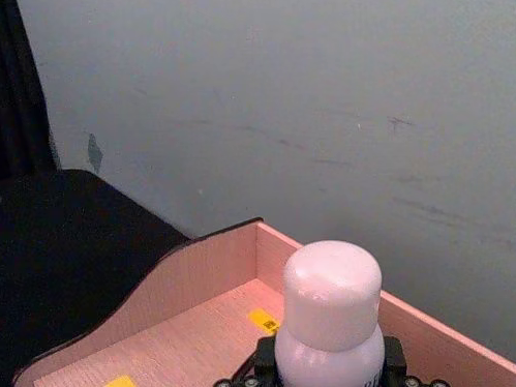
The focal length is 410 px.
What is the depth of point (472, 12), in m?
0.24
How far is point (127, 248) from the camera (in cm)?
54.1
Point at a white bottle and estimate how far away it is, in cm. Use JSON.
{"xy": [329, 337], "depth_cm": 13.0}
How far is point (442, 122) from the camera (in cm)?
28.1
